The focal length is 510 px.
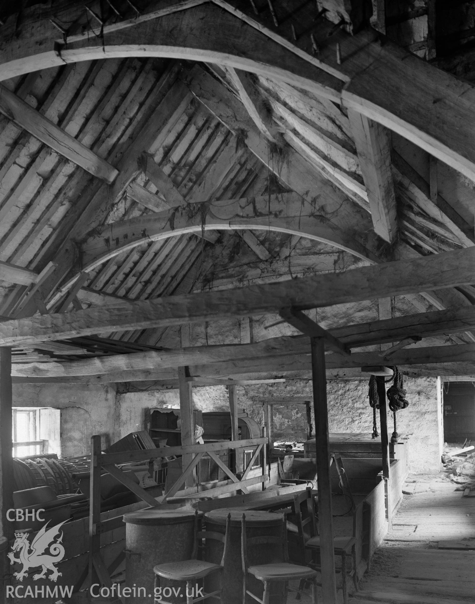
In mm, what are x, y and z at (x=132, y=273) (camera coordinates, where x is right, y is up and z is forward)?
(-2428, 656, 11656)

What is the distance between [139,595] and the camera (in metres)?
4.49

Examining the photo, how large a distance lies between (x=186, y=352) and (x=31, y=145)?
3731 mm

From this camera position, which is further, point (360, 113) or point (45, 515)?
point (45, 515)

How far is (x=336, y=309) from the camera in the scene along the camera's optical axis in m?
12.6

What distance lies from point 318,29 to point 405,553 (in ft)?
21.5

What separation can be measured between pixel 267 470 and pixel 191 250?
611 centimetres

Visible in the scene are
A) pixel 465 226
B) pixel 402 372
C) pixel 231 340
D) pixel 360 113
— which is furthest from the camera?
pixel 231 340

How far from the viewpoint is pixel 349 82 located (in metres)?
2.54

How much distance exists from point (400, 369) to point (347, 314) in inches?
106

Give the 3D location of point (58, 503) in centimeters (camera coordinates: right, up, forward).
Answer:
(-201, -226, 568)

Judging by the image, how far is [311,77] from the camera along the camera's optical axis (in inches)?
107

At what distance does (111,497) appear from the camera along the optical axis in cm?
697

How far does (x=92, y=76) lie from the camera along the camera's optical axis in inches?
282

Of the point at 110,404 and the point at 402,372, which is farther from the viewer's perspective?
the point at 110,404

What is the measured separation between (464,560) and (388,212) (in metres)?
4.61

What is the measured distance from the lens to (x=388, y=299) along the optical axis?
480 inches

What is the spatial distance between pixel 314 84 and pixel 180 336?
1196 cm

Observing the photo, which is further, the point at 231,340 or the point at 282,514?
the point at 231,340

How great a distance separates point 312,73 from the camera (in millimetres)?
2727

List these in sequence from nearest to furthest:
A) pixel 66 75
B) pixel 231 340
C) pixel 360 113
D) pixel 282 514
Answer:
pixel 360 113 < pixel 282 514 < pixel 66 75 < pixel 231 340

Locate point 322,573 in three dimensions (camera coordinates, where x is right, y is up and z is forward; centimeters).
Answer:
(67, -212, 394)

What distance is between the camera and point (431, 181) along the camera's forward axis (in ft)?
12.1
